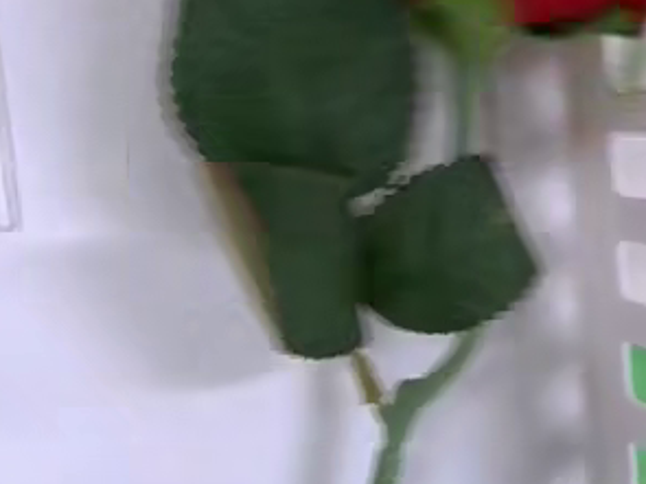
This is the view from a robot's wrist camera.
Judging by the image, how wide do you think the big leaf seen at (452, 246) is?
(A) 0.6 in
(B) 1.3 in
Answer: (B)
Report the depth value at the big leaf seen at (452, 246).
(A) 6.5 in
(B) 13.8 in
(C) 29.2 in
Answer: (A)
